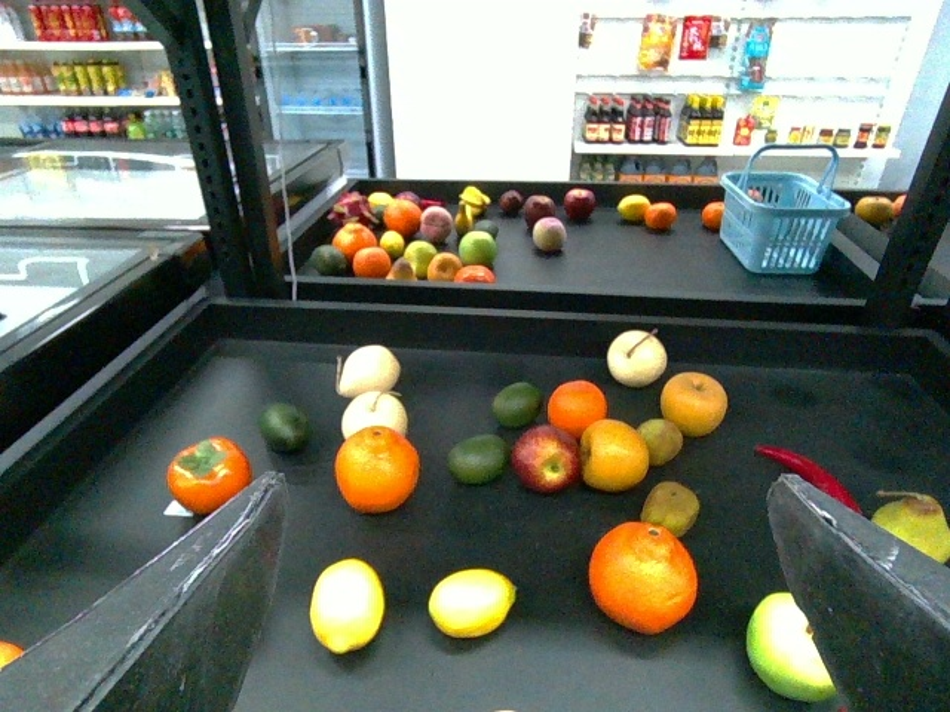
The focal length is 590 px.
Query: open gripper how much for the apple in inches? Leave out the unit.
Result: 3.1
Query: how far apart the blue basket at pixel (x=783, y=221) and the black shelf tray at pixel (x=135, y=506)
(Unit: inches) Leave out the unit.
Result: 49.8
Query: Which of these two is further from the camera: the black shelf tray, the blue basket?
Result: blue basket
